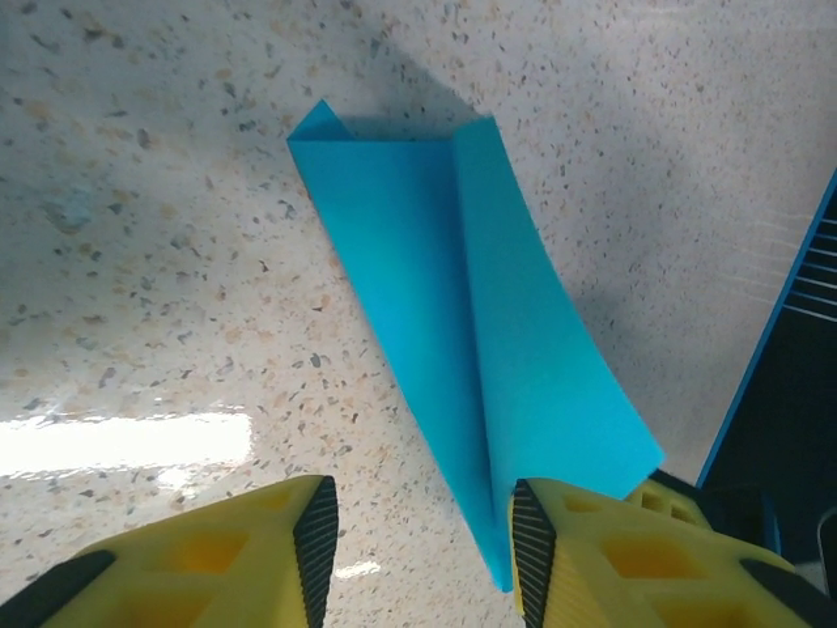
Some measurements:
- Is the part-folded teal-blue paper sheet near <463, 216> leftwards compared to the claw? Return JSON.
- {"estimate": false}
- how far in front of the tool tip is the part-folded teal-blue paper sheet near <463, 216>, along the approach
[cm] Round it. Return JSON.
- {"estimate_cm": 9}
